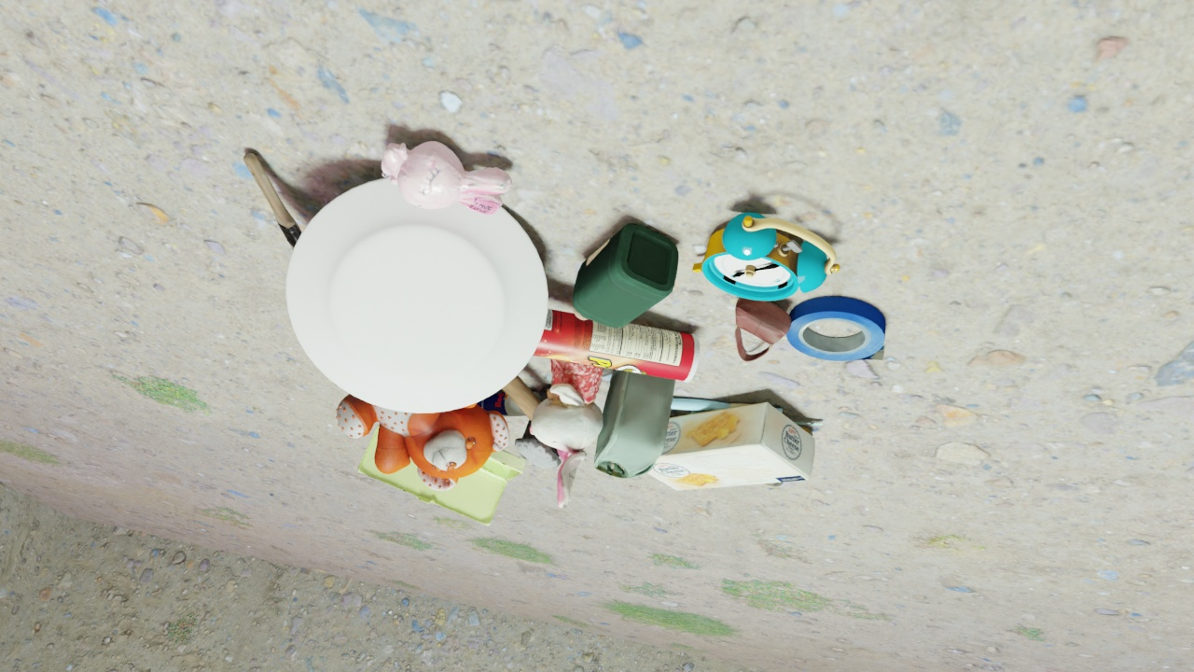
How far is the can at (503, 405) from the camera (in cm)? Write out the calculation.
Edge pixels: (478, 403), (524, 414)
Physical size across the view: about 6.4 cm
Apparent size = sqrt((524 - 478)^2 + (414 - 403)^2) = 47 px
Focal length: about 860 px
Distance from the camera = focal length * physical size / apparent size = 860 * 6.4 / 47 = 117.1 cm
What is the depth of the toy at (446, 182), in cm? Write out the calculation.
Edge pixels: (383, 154), (501, 206)
Physical size across the view: about 10.9 cm
Apparent size = sqrt((501 - 383)^2 + (206 - 154)^2) = 129 px
Distance from the camera = focal length * physical size / apparent size = 860 * 10.9 / 129 = 72.7 cm
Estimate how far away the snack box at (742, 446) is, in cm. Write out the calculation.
Edge pixels: (650, 469), (814, 457)
Physical size across the view: about 20.2 cm
Apparent size = sqrt((814 - 650)^2 + (469 - 457)^2) = 164 px
Distance from the camera = focal length * physical size / apparent size = 860 * 20.2 / 164 = 105.9 cm
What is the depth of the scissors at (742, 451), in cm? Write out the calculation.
Edge pixels: (651, 468), (814, 457)
Physical size across the view: about 21.5 cm
Apparent size = sqrt((814 - 651)^2 + (468 - 457)^2) = 163 px
Distance from the camera = focal length * physical size / apparent size = 860 * 21.5 / 163 = 113.4 cm
